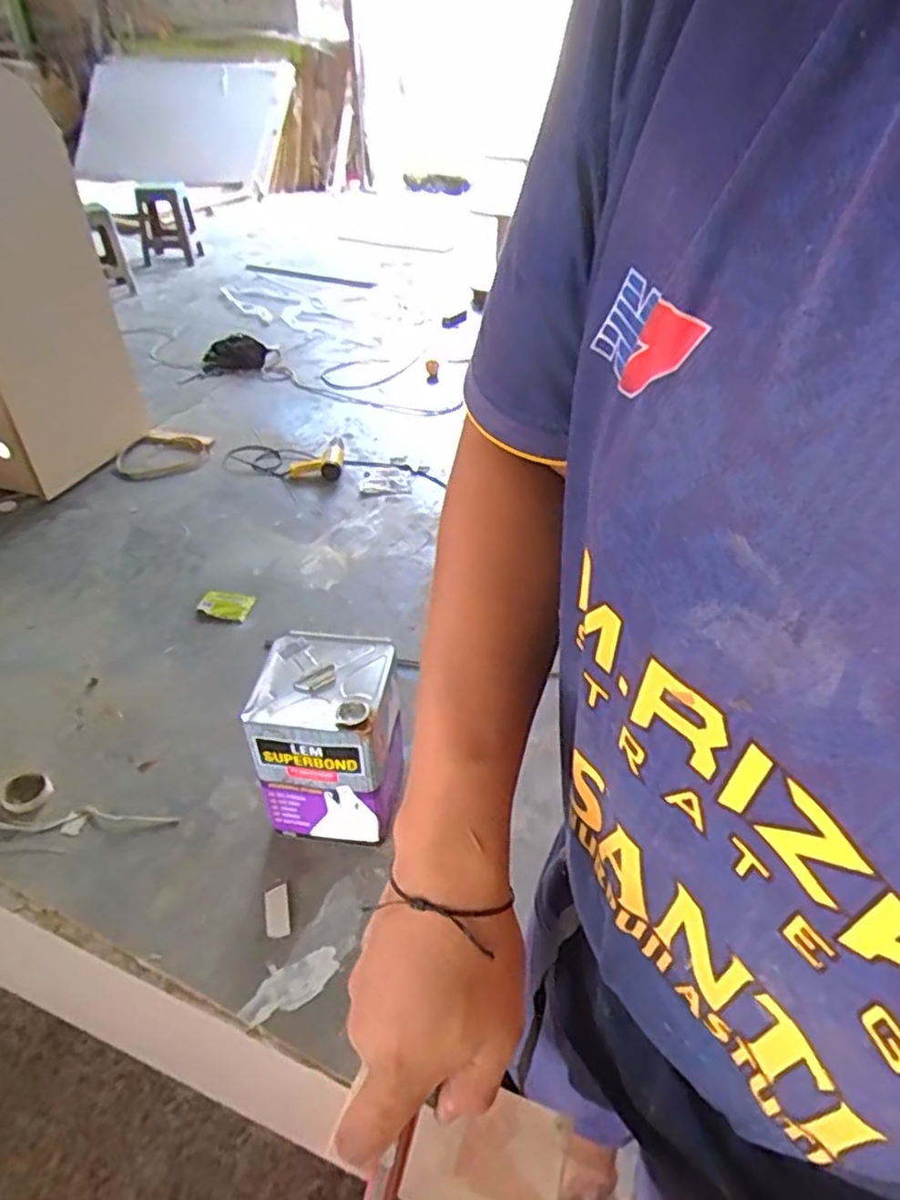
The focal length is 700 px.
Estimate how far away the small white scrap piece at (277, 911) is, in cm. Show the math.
Opposite edges: (277, 883), (280, 940)
Physical size ≈ 10.5 cm
Apparent size = √((280 − 277)² + (940 − 883)²) = 57 px
Distance = focal length × physical size ÷ apparent size = 700 × 10.5 ÷ 57 = 128.9 cm
